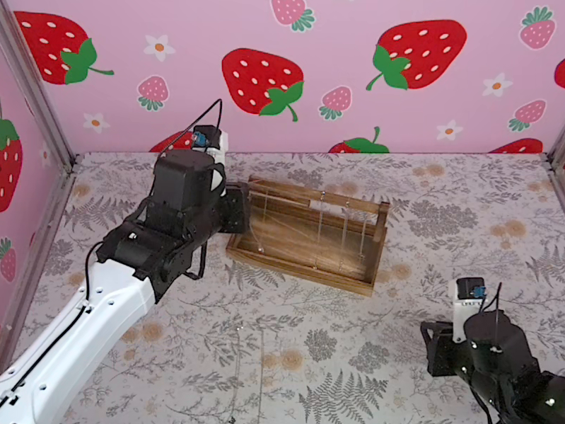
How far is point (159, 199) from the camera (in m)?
0.578
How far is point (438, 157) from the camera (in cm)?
124.1
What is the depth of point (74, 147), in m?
1.253
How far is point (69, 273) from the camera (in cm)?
104.2
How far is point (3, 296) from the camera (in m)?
1.019
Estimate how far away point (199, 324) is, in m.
0.966
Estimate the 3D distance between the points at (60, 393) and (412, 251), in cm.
77.5
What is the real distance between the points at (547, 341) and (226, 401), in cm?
59.0
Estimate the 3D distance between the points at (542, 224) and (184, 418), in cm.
83.1
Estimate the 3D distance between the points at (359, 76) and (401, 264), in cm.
40.8
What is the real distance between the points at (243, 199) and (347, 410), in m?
0.428
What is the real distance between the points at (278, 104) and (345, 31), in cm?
23.0
